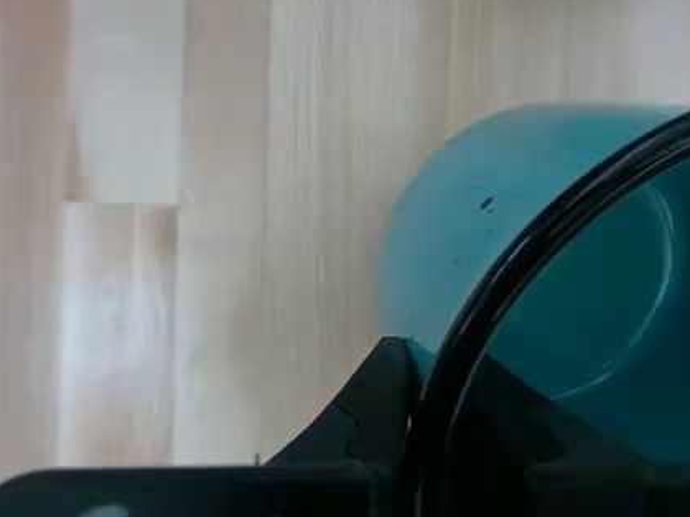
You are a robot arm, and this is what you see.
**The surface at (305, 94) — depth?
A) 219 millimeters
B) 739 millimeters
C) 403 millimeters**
A) 219 millimeters

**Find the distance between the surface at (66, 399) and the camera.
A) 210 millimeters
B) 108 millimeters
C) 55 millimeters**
A) 210 millimeters

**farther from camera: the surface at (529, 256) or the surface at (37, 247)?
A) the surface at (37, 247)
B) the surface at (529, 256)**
A) the surface at (37, 247)

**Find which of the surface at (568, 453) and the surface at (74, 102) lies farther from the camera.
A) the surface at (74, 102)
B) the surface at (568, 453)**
A) the surface at (74, 102)

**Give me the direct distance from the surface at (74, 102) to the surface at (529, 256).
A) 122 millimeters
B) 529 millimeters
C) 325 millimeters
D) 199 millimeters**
D) 199 millimeters

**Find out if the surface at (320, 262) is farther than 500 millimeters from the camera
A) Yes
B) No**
B) No

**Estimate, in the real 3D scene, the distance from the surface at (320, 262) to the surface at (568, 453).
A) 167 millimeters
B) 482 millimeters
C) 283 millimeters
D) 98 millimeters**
A) 167 millimeters

